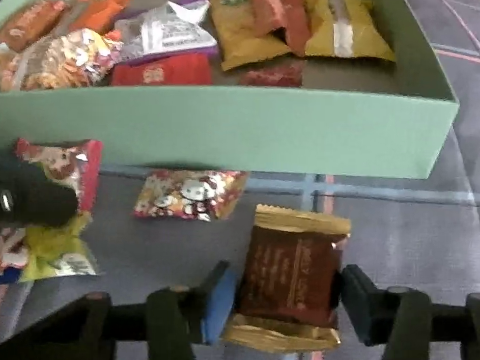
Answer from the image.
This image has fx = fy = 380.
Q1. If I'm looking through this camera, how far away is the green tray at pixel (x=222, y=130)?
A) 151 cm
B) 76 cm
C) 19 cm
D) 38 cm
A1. C) 19 cm

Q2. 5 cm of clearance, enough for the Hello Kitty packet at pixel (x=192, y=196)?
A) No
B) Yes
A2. B) Yes

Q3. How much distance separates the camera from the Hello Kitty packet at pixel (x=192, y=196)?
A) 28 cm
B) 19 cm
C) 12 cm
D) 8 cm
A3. B) 19 cm

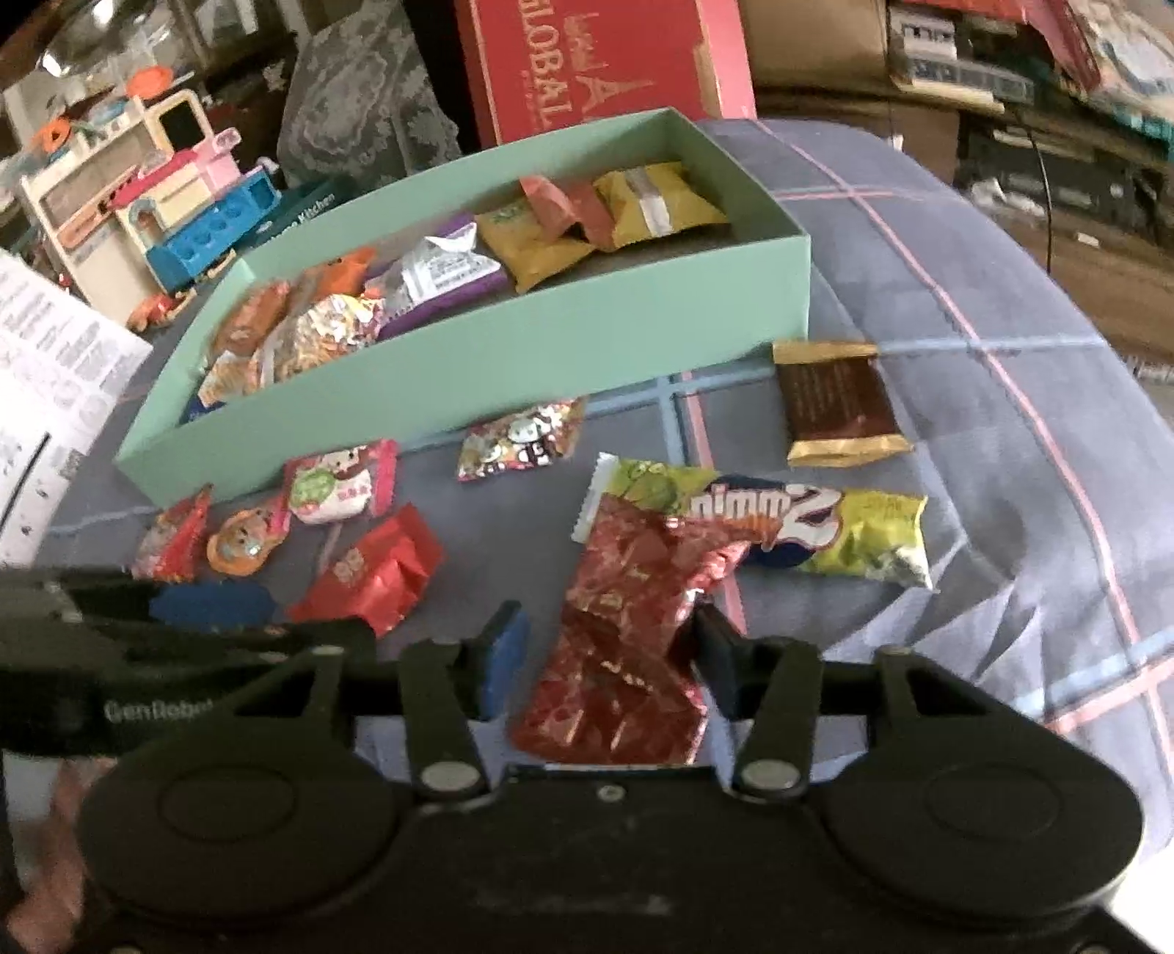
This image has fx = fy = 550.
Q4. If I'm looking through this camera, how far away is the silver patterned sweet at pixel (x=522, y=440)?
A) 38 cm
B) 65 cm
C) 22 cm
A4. C) 22 cm

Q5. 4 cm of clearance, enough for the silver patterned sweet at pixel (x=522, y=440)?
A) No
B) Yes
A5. B) Yes

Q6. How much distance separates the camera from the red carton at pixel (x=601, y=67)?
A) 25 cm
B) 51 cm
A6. B) 51 cm

